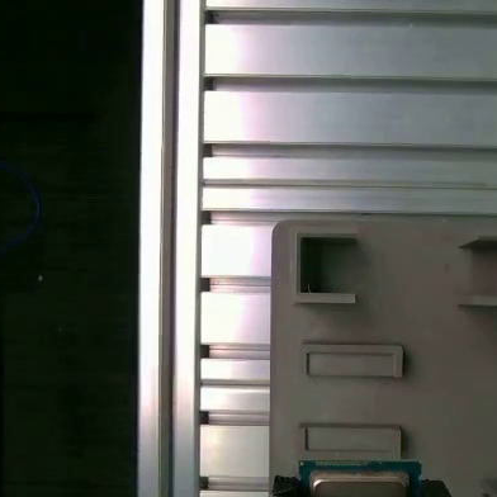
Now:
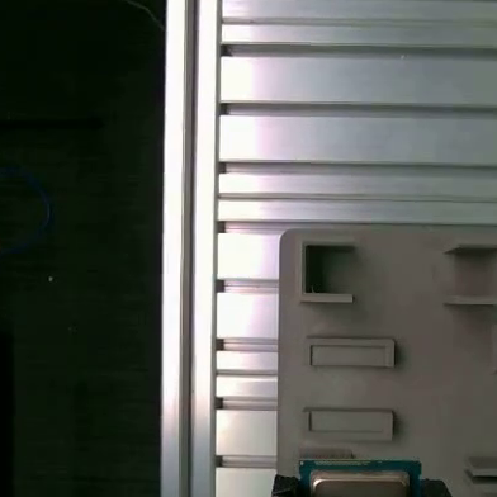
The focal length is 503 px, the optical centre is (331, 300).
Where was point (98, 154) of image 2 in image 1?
[89, 148]
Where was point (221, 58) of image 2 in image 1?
[205, 26]
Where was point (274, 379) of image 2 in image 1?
[266, 390]
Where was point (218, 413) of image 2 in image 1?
[203, 429]
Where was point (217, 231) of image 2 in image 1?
[201, 222]
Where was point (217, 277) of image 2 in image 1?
[201, 274]
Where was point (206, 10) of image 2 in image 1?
out of view
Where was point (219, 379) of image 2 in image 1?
[204, 390]
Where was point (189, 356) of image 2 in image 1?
[170, 363]
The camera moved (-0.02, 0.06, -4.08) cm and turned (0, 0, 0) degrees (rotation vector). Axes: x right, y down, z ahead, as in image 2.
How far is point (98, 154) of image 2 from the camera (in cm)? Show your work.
Match in image 1: (89, 148)
Lens distortion: small
Without the rotation = (89, 148) rotated by (0, 0, 0) degrees = (89, 148)
Parallax in x = 89 - 98 = -9 px, too small to triangulate
Depth ≈ 119.3 cm
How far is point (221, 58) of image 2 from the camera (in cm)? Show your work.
Match in image 1: (205, 26)
Lens distortion: small
Without the rotation = (205, 26) rotated by (0, 0, 0) degrees = (205, 26)
Parallax in y = 26 - 58 = -32 px
Pixels from centre = 26 - 300 = -274 px
Depth = (focal length * move down - pixels from centre * move ahead) / parallax = (503 * 0.06 - (-274) * (-4.08)) / (-32) = (30.18 - 1117.92) / (-32) = -1087.74 / (-32) = 34.0 cm
